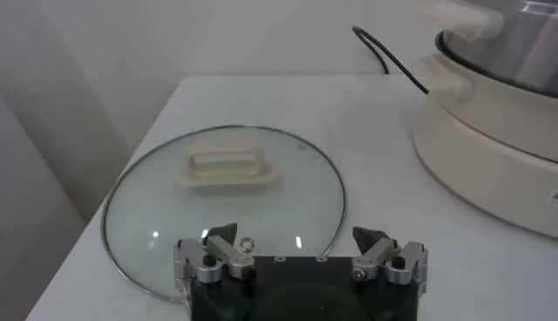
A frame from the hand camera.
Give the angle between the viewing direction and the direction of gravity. 51 degrees
